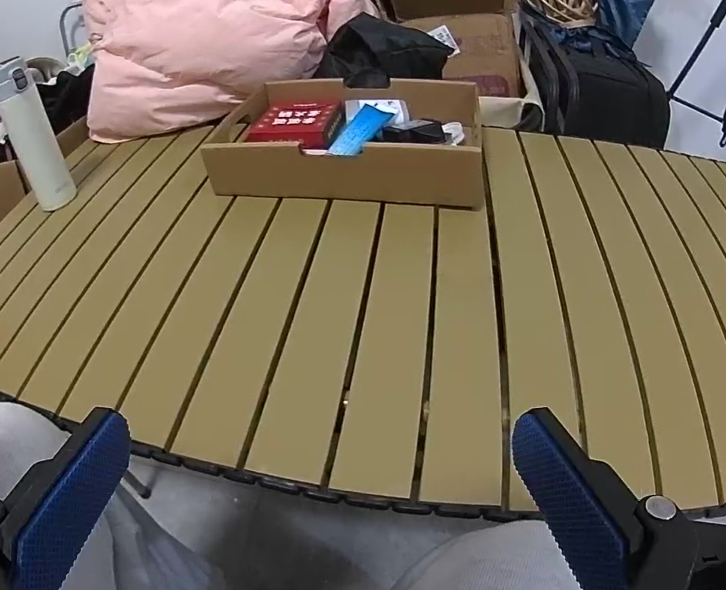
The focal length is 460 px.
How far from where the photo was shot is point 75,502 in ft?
0.241

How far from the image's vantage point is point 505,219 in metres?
0.450

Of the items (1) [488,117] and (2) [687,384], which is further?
(1) [488,117]

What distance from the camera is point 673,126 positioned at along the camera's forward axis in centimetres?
96.0

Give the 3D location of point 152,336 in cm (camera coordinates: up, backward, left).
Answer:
(-3.7, -36.5, 17.9)

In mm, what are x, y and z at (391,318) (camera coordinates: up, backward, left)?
(-19, -368, -23)

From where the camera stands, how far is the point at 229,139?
0.528 meters

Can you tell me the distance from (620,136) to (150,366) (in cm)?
83.9

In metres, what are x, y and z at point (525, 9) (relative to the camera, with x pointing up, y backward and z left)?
(0.608, -0.815, -0.366)

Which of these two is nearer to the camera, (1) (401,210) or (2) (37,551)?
(2) (37,551)

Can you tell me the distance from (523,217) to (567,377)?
196mm

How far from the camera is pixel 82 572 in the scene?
0.727 feet

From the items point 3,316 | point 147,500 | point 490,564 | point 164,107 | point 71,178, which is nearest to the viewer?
point 490,564

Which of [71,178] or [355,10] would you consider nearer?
[71,178]

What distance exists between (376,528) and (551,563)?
1.829 ft

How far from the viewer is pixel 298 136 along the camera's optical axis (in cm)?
53.9

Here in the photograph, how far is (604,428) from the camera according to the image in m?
0.284

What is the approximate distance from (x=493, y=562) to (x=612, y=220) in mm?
382

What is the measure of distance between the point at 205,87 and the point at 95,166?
21.5 cm

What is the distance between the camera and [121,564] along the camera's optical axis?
0.883 ft

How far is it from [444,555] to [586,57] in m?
0.873

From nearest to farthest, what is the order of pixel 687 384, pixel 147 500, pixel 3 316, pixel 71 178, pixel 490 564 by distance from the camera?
pixel 490 564 → pixel 687 384 → pixel 3 316 → pixel 71 178 → pixel 147 500

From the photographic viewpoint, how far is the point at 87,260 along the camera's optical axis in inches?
17.51
